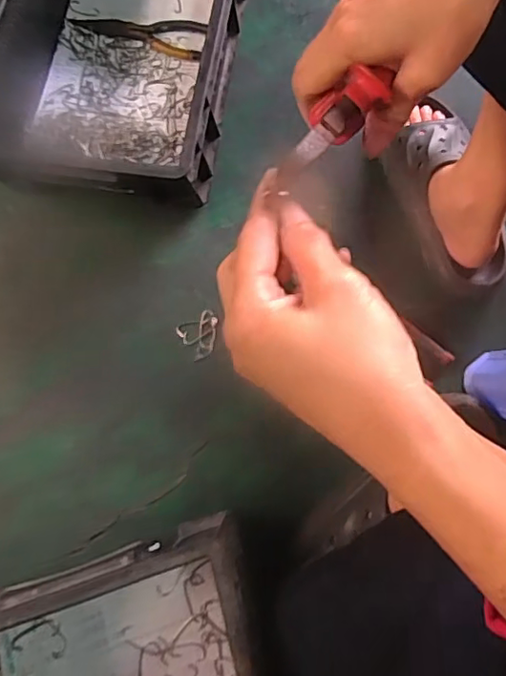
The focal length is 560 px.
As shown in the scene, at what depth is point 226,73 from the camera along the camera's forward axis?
63.2 centimetres

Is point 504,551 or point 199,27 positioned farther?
point 199,27

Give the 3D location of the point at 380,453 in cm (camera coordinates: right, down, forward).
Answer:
(4.8, 3.6, 21.0)

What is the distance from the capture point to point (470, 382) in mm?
586

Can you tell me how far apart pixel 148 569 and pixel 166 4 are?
2.035 feet

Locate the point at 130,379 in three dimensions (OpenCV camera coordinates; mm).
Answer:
(-120, 27, 634)

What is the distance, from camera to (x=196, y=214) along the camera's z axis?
0.62 m

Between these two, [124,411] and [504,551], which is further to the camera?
[124,411]

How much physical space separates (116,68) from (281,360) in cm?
59.1

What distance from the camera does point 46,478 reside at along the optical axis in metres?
0.63

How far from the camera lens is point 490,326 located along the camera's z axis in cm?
59.9

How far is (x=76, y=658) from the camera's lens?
61.6 centimetres

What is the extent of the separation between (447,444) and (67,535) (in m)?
0.50

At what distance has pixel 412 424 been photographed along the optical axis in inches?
7.98

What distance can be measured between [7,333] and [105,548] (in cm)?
23.4

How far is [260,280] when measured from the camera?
0.23 m

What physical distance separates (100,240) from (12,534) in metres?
0.29

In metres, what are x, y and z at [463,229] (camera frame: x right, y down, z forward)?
(0.210, -0.111, 0.515)

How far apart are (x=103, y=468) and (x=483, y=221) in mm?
446

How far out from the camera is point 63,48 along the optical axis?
667 mm
